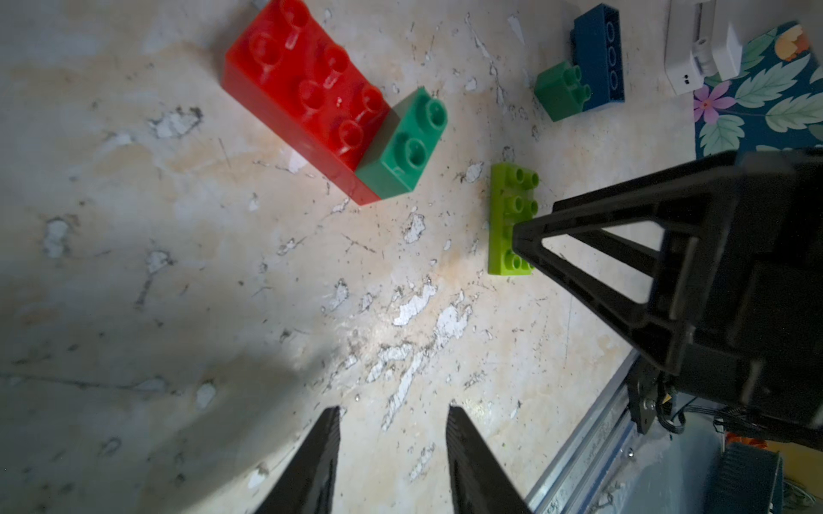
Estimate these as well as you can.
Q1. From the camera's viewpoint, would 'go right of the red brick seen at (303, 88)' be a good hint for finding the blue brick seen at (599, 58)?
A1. yes

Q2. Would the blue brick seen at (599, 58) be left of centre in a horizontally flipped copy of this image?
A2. yes

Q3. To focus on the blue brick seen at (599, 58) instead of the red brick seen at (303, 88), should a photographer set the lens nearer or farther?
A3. farther

